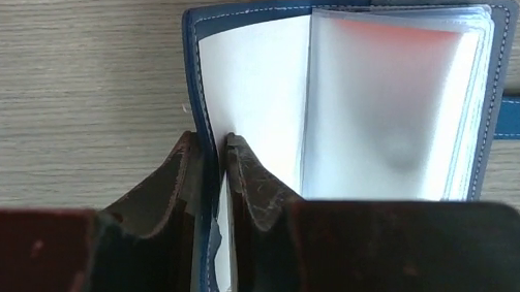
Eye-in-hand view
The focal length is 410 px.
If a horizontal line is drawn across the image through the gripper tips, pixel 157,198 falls below it.
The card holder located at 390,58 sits 3 inches from the gripper's fingertips.
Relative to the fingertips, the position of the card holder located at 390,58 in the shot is higher.
